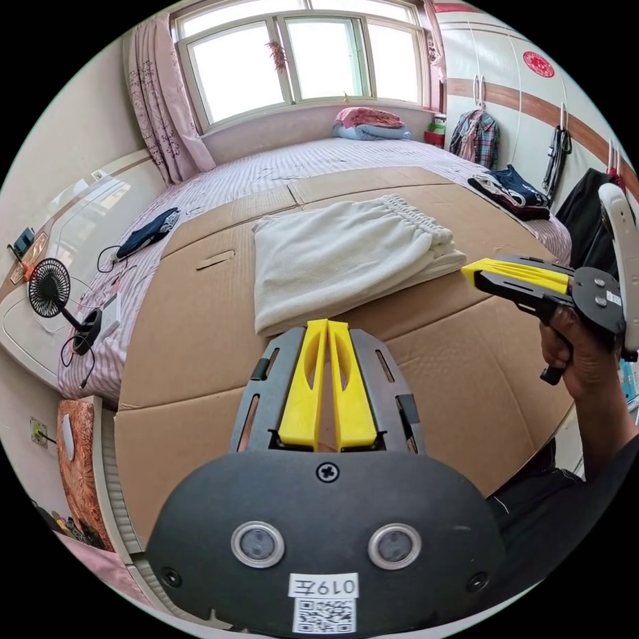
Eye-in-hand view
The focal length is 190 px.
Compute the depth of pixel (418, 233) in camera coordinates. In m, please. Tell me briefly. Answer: In camera coordinates, pixel (418, 233) has a depth of 0.345 metres.
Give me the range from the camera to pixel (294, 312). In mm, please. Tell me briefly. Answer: The depth of pixel (294, 312) is 312 millimetres.
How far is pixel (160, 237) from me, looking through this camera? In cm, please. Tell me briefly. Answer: Pixel (160, 237) is at a depth of 76.5 centimetres.
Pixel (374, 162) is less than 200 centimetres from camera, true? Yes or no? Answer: yes
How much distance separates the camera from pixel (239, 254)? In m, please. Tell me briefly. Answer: From the lens, pixel (239, 254) is about 0.495 metres away.
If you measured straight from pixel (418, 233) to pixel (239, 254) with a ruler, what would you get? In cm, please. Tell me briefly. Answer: The distance from pixel (418, 233) to pixel (239, 254) is 44.9 centimetres.
